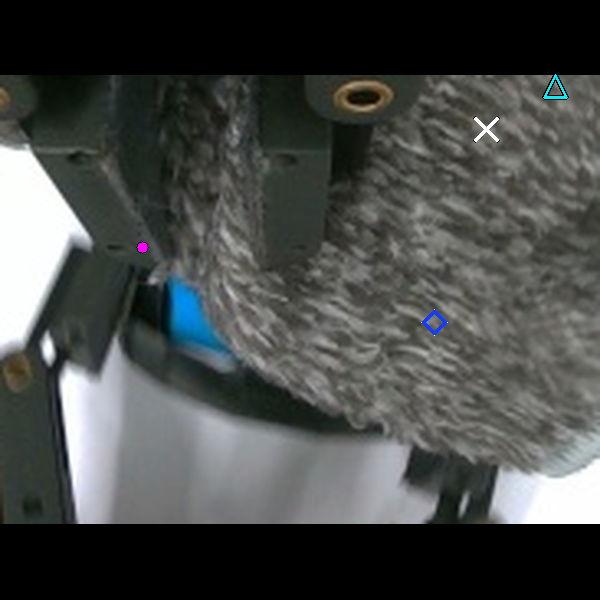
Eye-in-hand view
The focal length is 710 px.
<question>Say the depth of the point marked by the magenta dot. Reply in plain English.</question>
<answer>The depth is 93 mm.</answer>
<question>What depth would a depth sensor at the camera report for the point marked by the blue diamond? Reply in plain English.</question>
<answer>It's about 100 mm away.</answer>
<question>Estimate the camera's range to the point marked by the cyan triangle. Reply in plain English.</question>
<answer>Depth: 93 mm.</answer>
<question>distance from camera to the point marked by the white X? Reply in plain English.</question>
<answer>Around 94 mm.</answer>
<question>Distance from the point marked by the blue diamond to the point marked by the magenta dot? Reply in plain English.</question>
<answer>Best guess: 41 mm.</answer>
